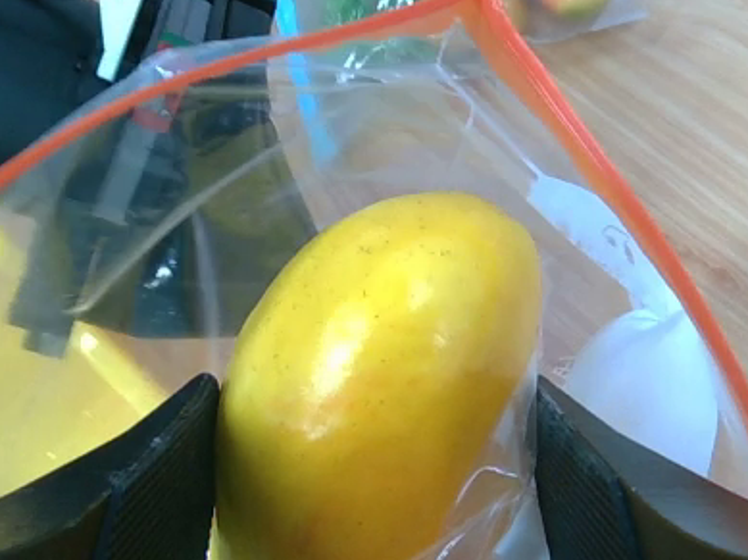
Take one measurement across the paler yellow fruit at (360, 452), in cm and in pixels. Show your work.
Actual span ≈ 4.7 cm
Endpoints: (225, 385), (454, 499)
Span in pixels = sqrt((454 - 225)^2 + (499 - 385)^2) = 256 px
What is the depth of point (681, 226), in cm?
33.2
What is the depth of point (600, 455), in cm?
10.2
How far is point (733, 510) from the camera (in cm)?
8.3
